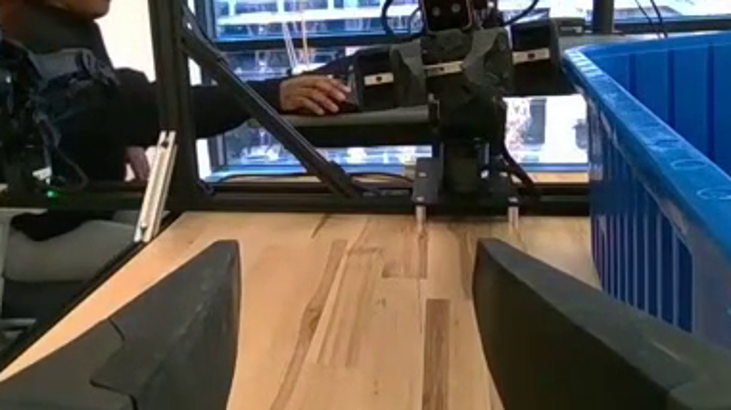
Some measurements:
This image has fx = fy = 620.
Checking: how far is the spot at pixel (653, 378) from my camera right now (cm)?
Approximately 6.6 cm
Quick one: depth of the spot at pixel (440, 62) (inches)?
Approximately 23.0 in
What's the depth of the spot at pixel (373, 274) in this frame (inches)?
Approximately 24.6 in
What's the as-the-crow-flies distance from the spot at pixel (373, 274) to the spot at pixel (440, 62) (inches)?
Approximately 8.5 in
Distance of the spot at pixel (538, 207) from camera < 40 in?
Yes
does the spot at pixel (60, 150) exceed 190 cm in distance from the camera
No
